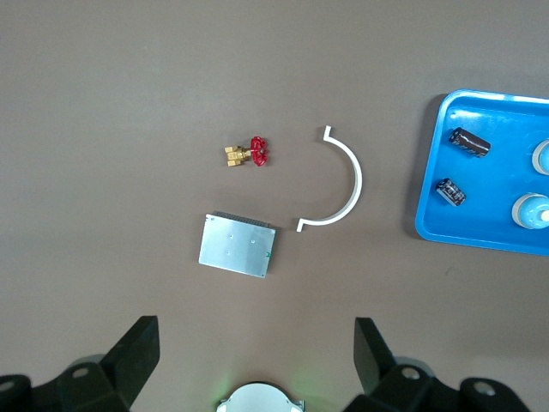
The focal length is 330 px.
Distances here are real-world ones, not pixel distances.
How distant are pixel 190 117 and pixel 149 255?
28.7cm

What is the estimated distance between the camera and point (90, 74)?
602 mm

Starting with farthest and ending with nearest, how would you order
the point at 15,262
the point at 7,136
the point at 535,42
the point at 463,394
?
the point at 15,262
the point at 7,136
the point at 535,42
the point at 463,394

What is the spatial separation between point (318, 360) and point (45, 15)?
0.84 m

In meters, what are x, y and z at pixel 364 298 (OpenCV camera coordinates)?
(0.176, 0.178, 0.667)

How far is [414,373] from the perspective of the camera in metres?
0.10

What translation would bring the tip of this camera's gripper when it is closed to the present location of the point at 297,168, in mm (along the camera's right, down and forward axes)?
(47, -138, 454)

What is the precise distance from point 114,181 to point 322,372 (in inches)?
22.87

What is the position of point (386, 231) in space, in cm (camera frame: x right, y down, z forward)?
(20.9, 4.1, 63.5)

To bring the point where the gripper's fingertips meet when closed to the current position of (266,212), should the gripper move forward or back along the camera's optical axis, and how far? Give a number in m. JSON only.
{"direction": "forward", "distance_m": 0.475}

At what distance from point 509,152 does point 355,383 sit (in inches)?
21.69

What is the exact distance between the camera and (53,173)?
64.5cm

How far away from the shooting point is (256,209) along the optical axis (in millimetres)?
639

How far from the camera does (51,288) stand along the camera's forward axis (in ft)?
2.30

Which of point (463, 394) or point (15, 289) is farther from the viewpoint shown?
point (15, 289)

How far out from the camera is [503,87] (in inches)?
22.45

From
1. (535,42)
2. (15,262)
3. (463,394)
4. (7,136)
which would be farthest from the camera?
(15,262)

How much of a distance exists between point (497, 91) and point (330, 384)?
65.8 cm

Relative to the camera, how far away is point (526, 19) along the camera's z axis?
546 millimetres

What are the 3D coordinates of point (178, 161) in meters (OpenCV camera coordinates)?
(-0.186, -0.090, 0.627)

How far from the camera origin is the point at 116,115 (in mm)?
615

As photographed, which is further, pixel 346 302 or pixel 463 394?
pixel 346 302

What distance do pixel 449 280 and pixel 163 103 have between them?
641 millimetres

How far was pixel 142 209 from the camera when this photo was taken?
0.65 meters

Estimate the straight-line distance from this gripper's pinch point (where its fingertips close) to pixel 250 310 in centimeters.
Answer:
54.3

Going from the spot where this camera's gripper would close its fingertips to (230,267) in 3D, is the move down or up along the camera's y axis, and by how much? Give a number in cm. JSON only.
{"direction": "down", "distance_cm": 4.6}
